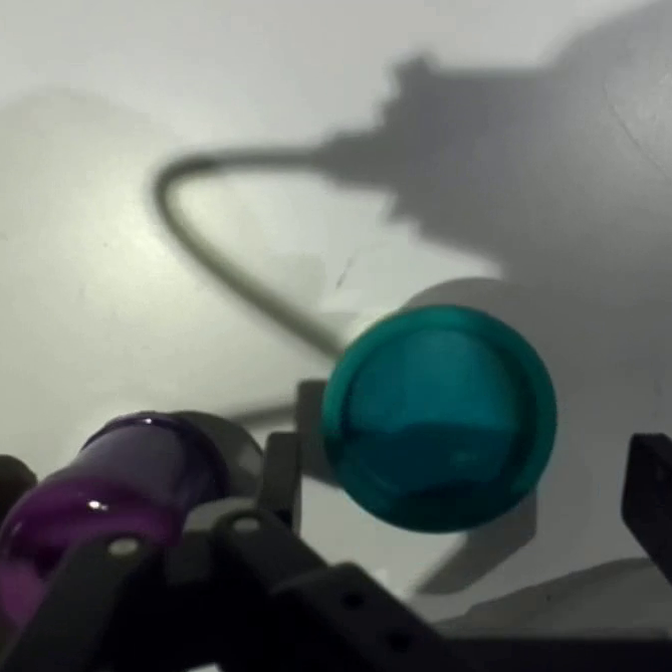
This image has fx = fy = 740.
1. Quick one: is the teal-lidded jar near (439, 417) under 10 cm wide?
yes
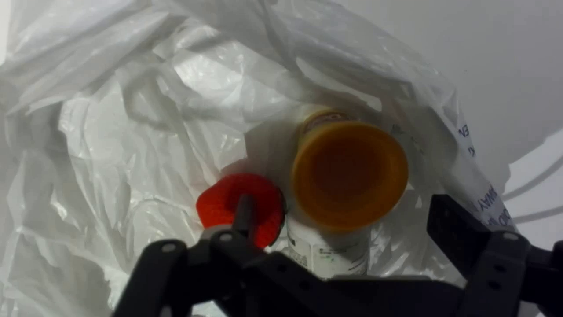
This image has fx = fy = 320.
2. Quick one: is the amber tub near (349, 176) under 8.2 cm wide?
yes
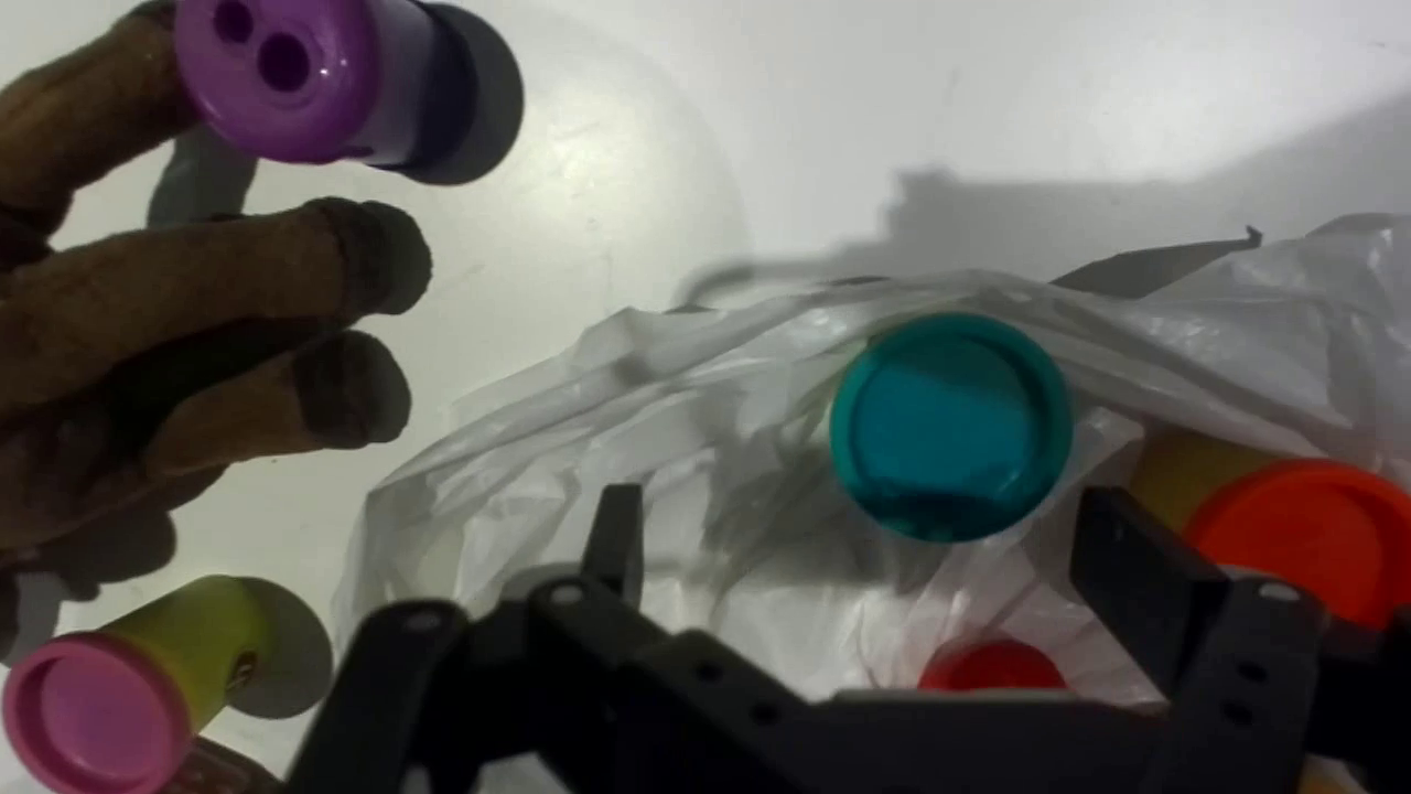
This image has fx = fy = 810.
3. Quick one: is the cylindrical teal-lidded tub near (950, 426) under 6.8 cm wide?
yes
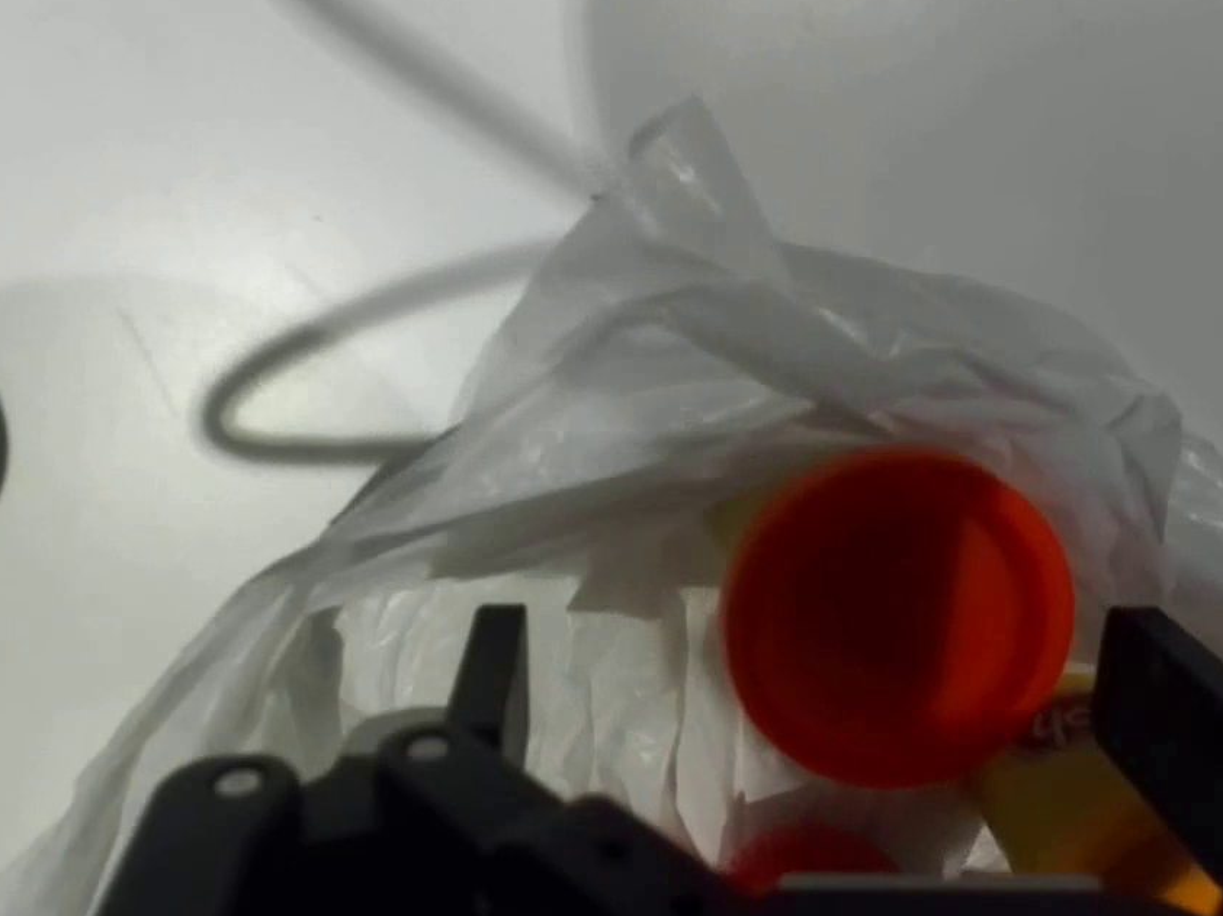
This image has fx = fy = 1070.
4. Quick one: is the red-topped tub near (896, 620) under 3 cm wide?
no
